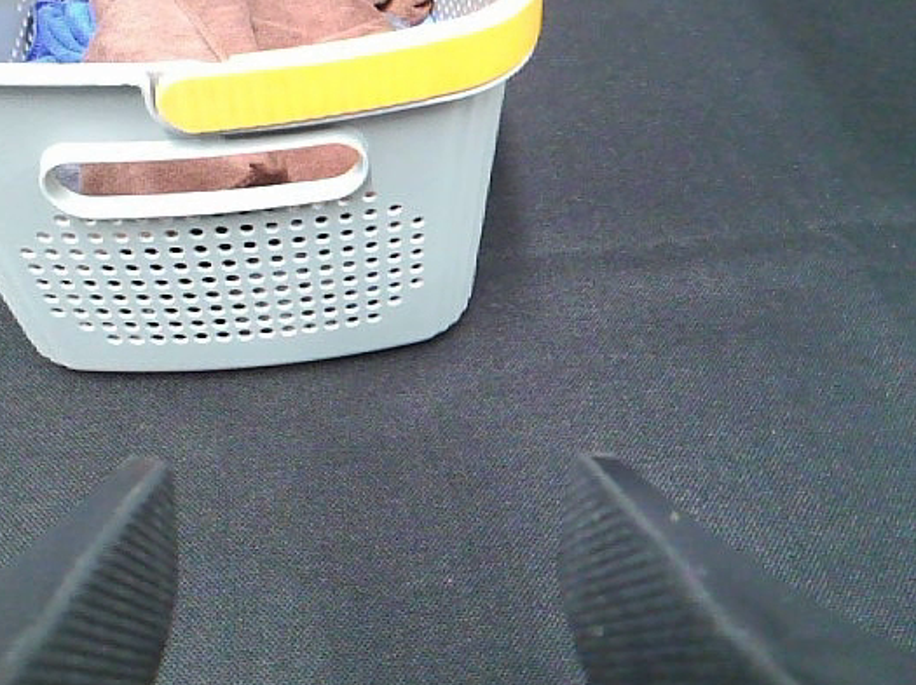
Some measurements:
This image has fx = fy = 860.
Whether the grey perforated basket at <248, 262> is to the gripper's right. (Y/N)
N
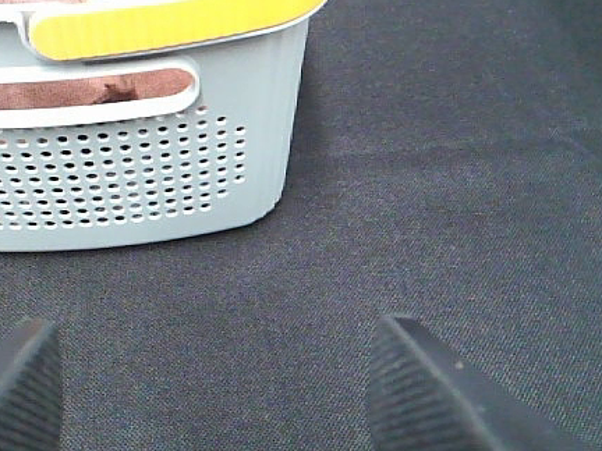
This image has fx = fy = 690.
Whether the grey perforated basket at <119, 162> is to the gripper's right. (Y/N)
N
